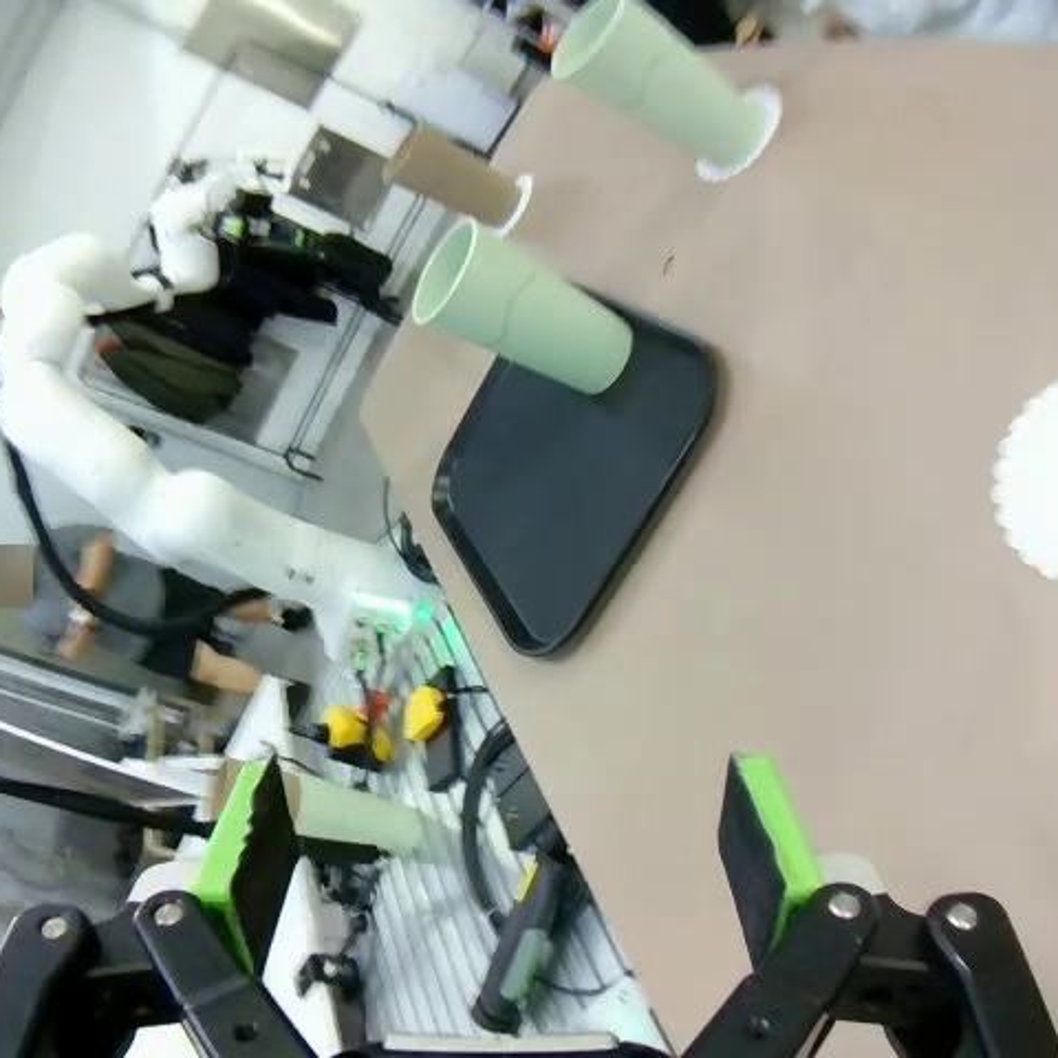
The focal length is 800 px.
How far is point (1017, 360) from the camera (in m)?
0.323
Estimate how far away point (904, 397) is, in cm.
37.9
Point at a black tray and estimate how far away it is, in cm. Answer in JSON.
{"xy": [554, 479], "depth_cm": 64.6}
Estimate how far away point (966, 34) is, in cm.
52.5
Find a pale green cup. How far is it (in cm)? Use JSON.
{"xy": [486, 292], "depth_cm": 53.7}
